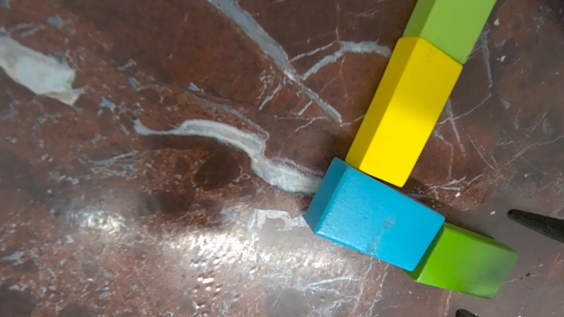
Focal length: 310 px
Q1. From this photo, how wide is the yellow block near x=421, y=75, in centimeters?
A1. Approx. 2.8 centimeters

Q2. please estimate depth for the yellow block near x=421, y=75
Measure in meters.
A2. Approx. 0.117 meters

